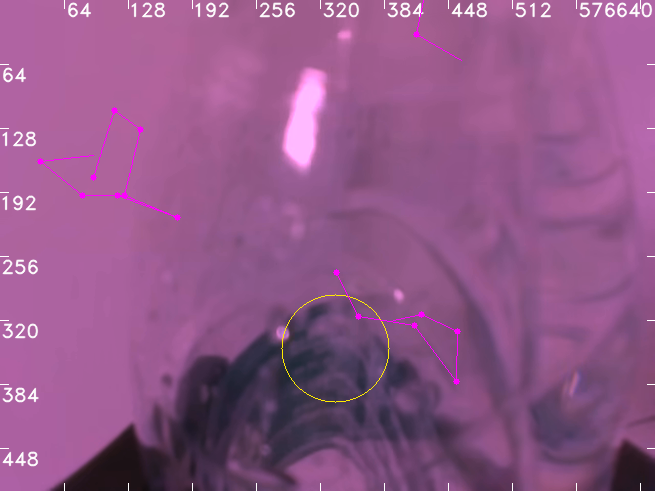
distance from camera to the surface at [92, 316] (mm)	276
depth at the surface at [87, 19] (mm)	272
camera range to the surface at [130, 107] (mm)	277
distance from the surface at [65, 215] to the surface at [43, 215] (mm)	9
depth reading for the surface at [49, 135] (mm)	268
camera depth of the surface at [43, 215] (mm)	269
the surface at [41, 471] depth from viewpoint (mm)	274
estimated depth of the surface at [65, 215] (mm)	271
